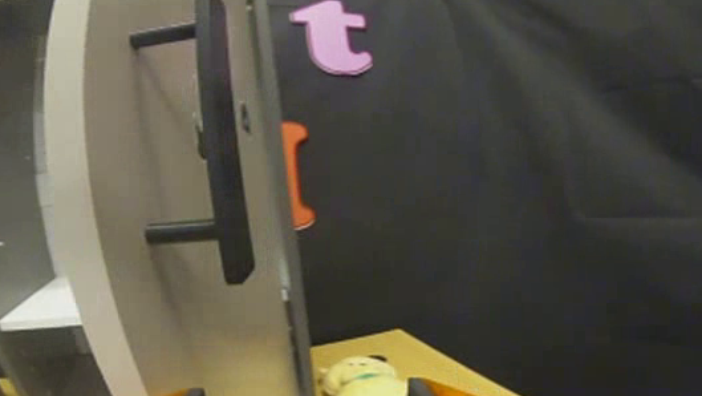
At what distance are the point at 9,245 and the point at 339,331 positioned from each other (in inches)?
35.09

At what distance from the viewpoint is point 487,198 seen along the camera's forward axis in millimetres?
1304

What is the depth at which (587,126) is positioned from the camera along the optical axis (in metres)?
1.028

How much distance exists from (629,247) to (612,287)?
131mm

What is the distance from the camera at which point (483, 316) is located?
1304mm

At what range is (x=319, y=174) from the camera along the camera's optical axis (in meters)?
1.142

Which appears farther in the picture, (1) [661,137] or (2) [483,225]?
(2) [483,225]

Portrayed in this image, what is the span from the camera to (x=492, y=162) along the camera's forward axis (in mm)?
1285

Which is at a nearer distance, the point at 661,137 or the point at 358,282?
the point at 661,137

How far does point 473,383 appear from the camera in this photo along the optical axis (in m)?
0.825

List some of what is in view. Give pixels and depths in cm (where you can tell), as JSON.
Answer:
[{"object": "dark bar handle", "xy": [222, 136]}, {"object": "toy", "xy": [365, 391], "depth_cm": 64.0}, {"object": "cabinet", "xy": [9, 189], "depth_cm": 53.0}, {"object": "pale shelf", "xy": [43, 306], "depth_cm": 51.3}]

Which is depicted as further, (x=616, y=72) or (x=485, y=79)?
(x=485, y=79)

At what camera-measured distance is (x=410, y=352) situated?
102.8 cm

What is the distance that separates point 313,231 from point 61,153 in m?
1.030

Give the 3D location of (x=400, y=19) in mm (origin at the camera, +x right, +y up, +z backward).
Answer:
(166, 640, -1249)

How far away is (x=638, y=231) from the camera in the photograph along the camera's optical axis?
92.2 cm

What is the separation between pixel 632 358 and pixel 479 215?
2.209 feet

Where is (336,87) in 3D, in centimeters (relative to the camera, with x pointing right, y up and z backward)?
(-3.4, 35.1, -116.5)
